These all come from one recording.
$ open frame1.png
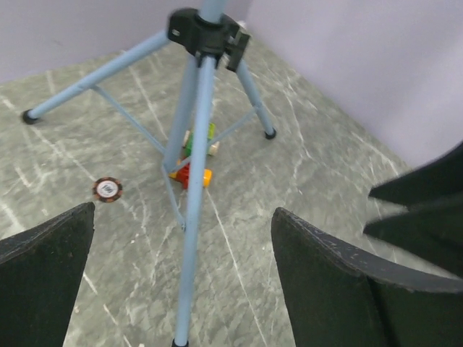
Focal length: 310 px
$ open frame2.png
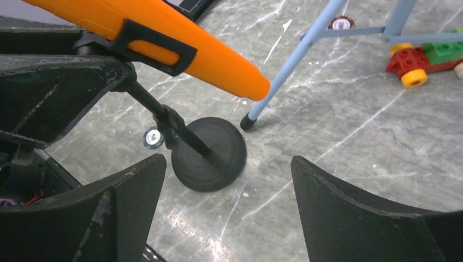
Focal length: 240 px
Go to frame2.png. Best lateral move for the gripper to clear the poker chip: right.
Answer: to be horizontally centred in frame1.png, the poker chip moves right.
